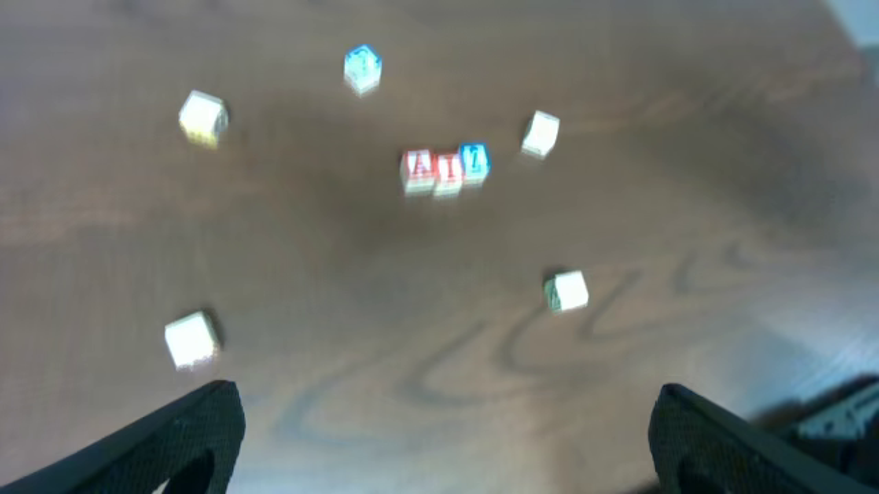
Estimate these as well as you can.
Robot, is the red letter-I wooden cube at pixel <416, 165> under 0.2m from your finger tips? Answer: No
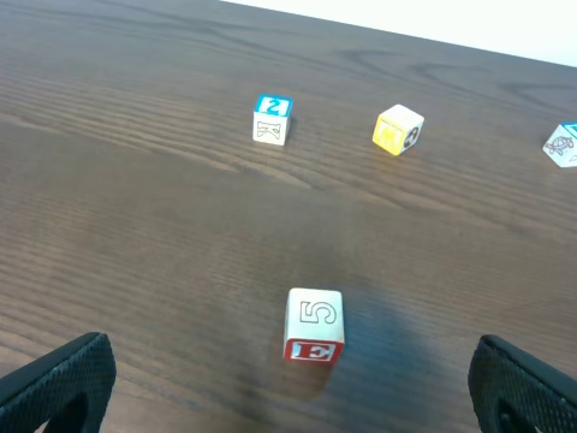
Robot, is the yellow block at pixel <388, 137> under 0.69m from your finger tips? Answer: Yes
